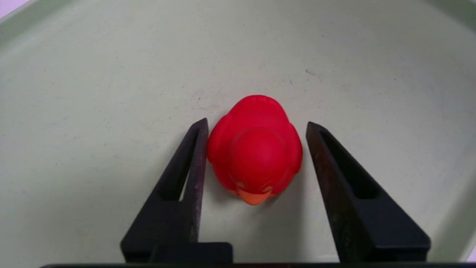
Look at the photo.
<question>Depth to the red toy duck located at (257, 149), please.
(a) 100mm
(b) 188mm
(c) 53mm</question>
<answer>a</answer>
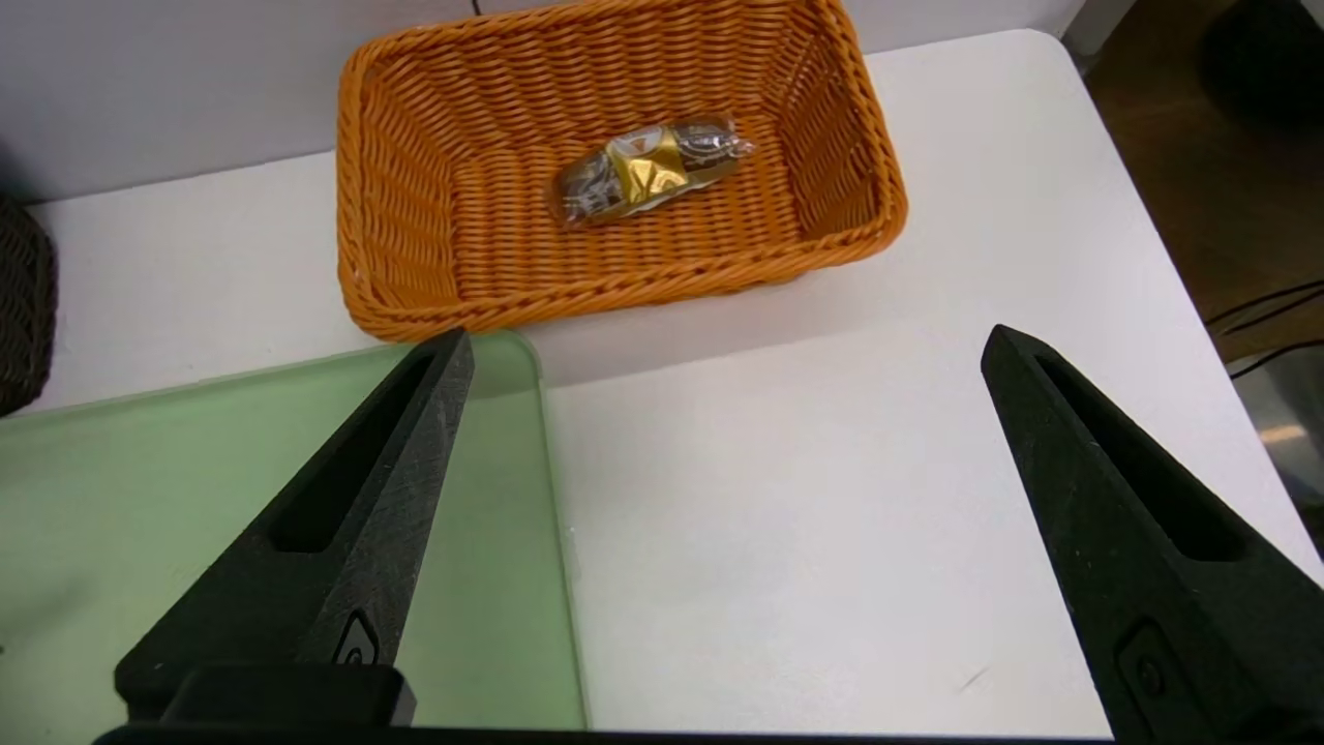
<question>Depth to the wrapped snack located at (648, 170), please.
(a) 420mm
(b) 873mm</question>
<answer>a</answer>
